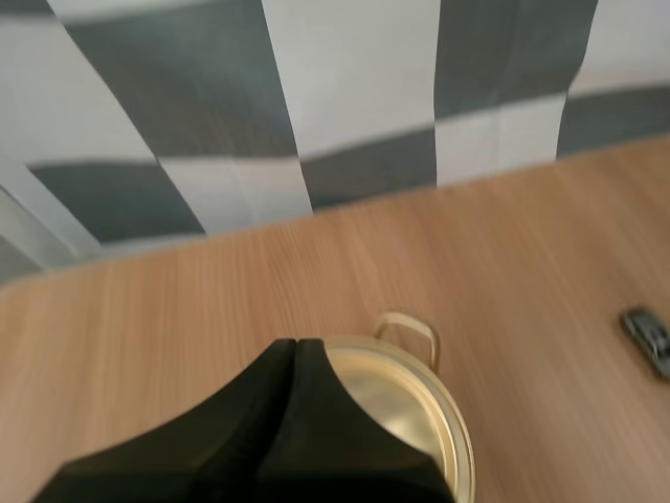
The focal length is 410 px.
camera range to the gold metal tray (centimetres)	30.5
